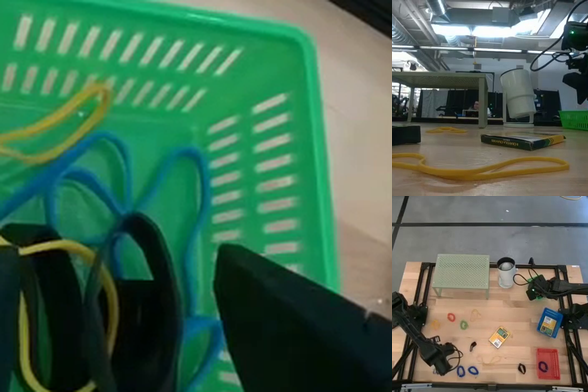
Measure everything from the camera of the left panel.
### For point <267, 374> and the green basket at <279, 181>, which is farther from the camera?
The green basket at <279, 181>

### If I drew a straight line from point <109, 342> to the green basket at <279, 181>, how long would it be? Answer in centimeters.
7.6 cm

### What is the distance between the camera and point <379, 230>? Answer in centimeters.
26.0 cm

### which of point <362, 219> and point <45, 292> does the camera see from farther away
Point <362, 219>

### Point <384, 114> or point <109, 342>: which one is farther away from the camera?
Point <384, 114>

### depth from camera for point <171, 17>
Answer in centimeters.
16.3 cm

